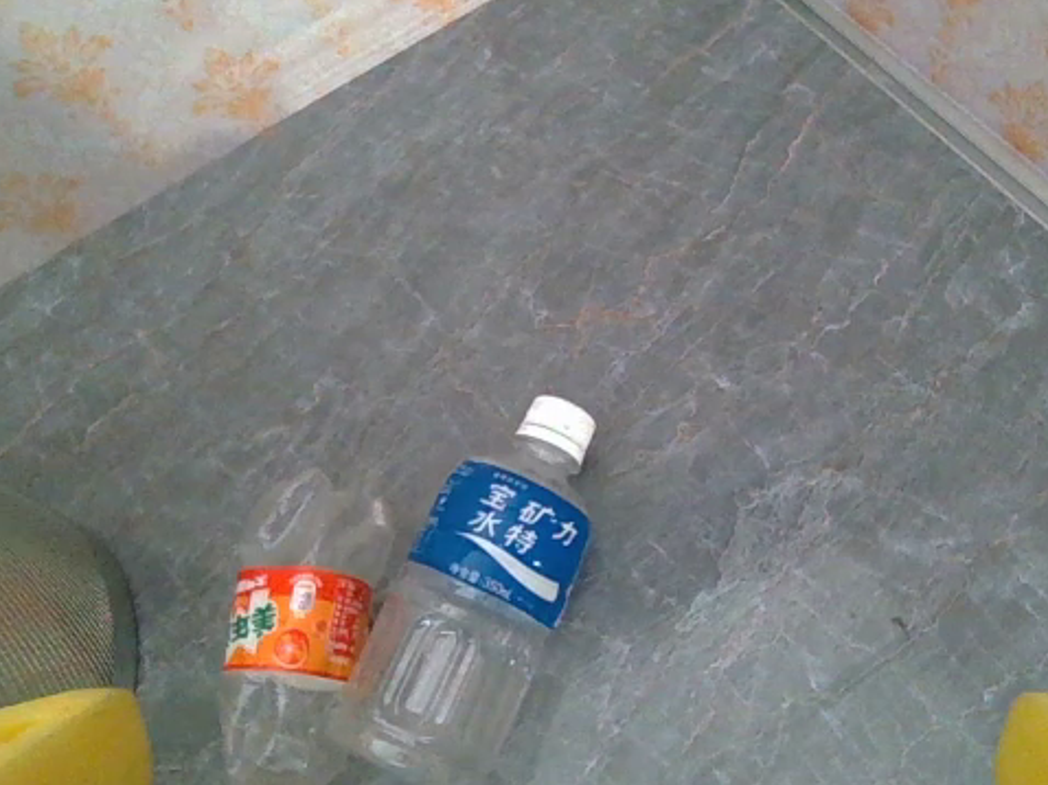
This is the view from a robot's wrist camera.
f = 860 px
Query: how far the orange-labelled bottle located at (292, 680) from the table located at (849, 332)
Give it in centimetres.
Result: 28.5 cm
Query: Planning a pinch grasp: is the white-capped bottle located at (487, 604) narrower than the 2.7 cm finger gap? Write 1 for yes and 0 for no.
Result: 0
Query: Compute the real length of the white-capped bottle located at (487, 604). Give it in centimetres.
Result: 15.6 cm
